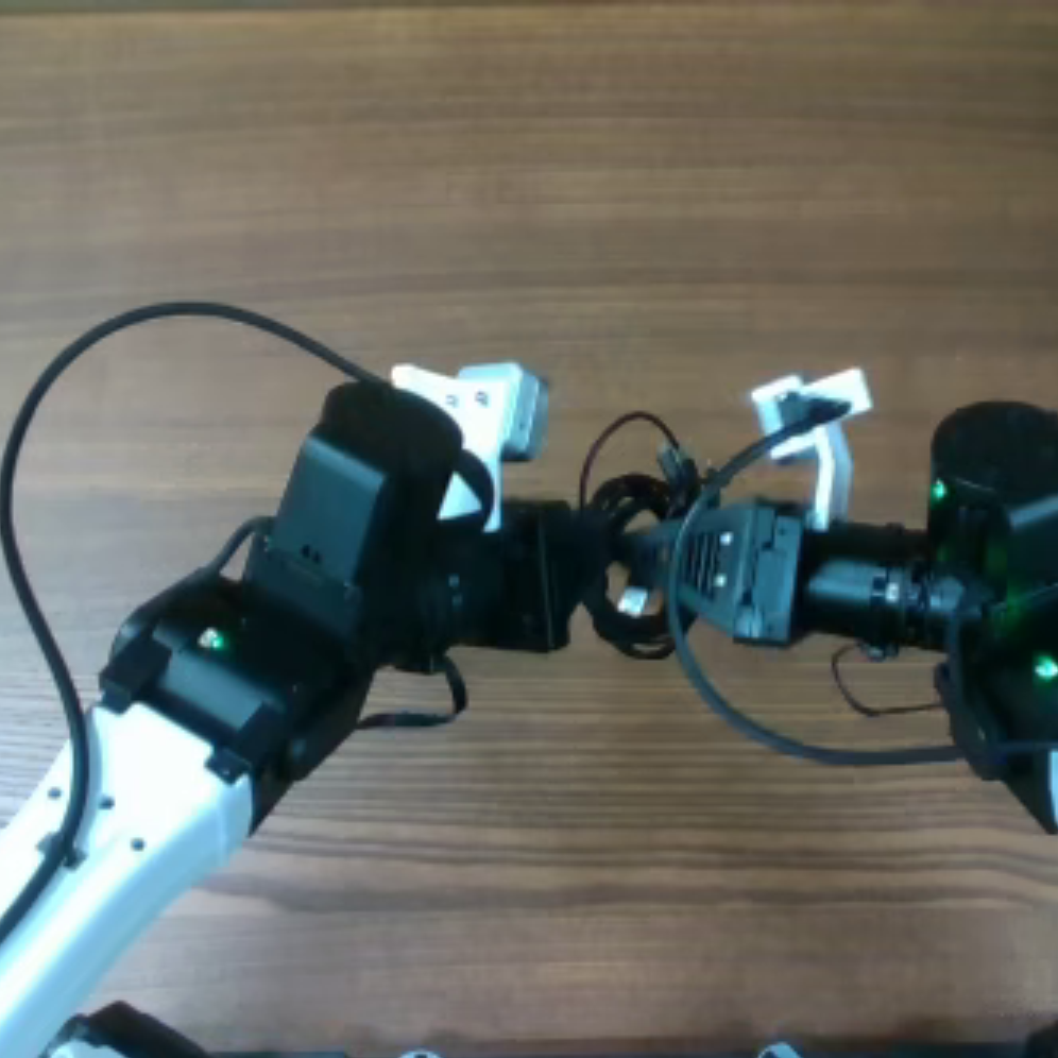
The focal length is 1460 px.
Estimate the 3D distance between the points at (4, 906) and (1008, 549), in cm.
40.3
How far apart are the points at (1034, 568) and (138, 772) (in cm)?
36.7
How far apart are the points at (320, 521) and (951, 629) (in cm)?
30.0
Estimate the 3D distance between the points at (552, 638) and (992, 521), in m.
0.193
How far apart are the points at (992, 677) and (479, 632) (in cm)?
22.3
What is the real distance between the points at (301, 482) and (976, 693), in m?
0.301
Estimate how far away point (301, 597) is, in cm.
56.2
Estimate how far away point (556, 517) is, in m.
0.639
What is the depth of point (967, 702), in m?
0.626
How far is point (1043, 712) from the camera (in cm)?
59.4
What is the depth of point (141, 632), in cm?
52.8
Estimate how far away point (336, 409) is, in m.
0.552
